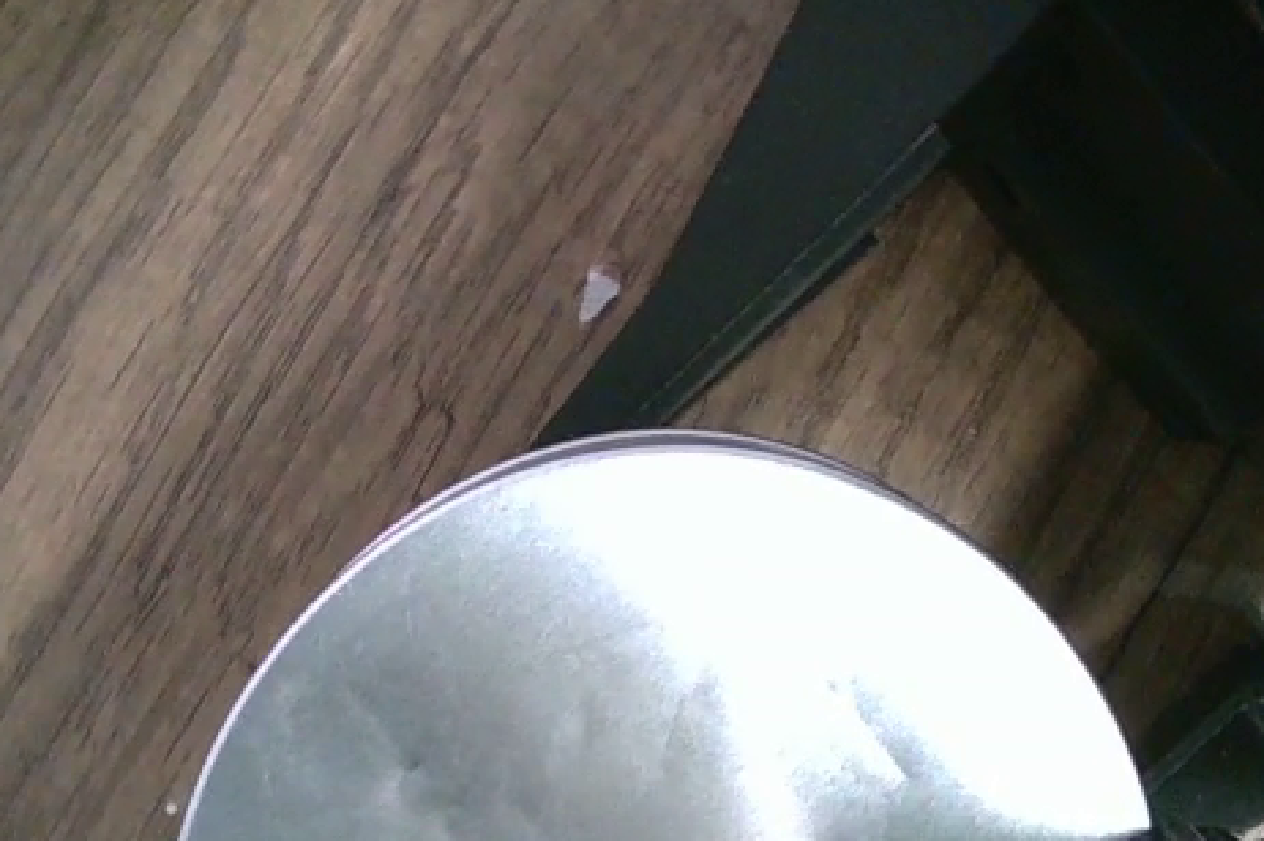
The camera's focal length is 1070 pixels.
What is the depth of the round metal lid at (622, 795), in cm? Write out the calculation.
Physical size ≈ 7.5 cm
Edges: (195, 795), (1139, 795)
Size in the image = 1139 − 195 = 944 px
Depth = focal length × physical size ÷ size in the image = 1070 × 7.5 ÷ 944 = 8.5 cm
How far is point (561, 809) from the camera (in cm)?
8.3
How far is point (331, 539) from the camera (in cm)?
15.1
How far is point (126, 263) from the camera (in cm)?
15.0
